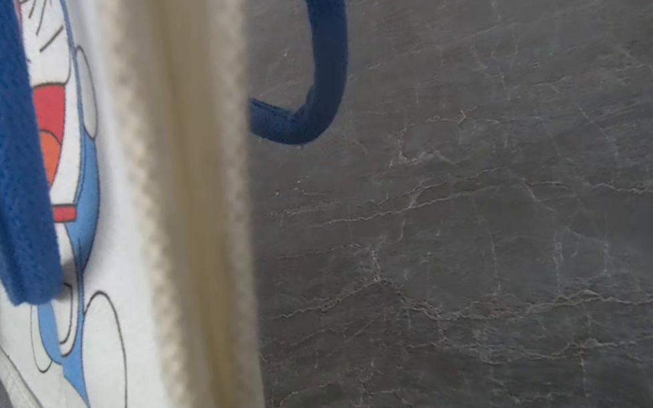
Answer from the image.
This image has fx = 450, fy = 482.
### I want the one farther from the camera, point (x=619, y=128) or point (x=99, y=382).
1. point (x=99, y=382)
2. point (x=619, y=128)
2.

### Pick the nearer of point (x=414, y=83) and point (x=564, y=106).
1. point (x=564, y=106)
2. point (x=414, y=83)
1.

### Checking: how far is point (x=365, y=1) from my camera right now?
1. 40.2 cm
2. 25.9 cm
3. 16.7 cm
1.

### Depth of point (x=564, y=143) from the viewer?
1. 13.3 cm
2. 25.5 cm
2.

### Estimate how far from the lens point (x=559, y=142) is.
1. 25.6 cm
2. 42.8 cm
3. 9.2 cm
4. 15.4 cm
1.

### Measure the straight-line distance from point (x=619, y=128) to point (x=564, y=143).
1. 2.2 cm
2. 18.0 cm
3. 8.9 cm
4. 4.4 cm
1.

